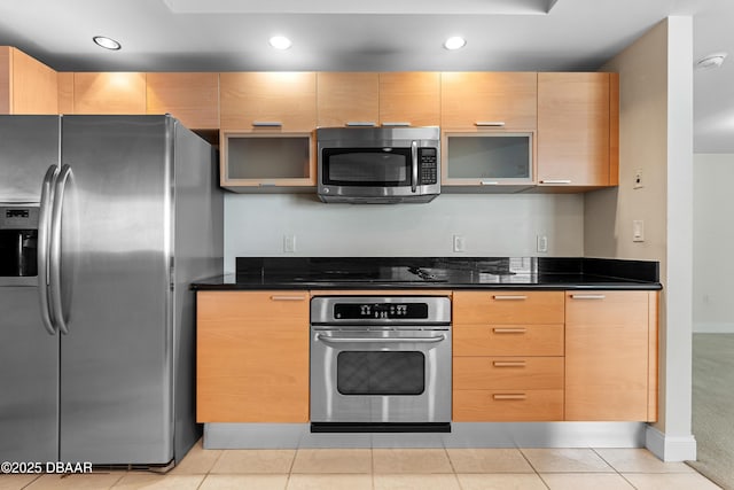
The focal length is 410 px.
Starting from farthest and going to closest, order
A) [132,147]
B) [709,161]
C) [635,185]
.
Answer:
[709,161], [635,185], [132,147]

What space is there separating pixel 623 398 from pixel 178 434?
7.53ft

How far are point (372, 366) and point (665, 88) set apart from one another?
82.7 inches

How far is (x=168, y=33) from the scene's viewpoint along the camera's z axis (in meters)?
2.28

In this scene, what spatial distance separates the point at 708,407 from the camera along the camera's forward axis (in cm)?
273

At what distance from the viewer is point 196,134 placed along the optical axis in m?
2.45

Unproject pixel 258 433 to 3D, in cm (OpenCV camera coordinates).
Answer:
(-58, 101, 223)

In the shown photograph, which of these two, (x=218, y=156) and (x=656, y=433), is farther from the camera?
(x=218, y=156)

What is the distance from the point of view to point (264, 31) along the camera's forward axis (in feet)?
7.43

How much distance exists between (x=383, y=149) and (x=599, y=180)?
4.37 ft

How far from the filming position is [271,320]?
2.19m

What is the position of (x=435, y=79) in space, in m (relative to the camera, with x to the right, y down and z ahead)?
(0.42, -1.01, 2.53)

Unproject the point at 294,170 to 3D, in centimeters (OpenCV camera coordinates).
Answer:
(-45, -46, 257)

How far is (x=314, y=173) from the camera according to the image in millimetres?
2541

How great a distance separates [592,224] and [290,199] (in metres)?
2.08

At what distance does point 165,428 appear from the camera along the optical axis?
1.97 meters

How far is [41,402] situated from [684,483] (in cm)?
301

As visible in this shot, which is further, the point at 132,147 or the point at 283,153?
the point at 283,153

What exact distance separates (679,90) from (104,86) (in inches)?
127

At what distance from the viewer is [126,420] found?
196 cm

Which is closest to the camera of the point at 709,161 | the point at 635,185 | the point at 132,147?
the point at 132,147

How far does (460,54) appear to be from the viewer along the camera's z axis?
2531 mm
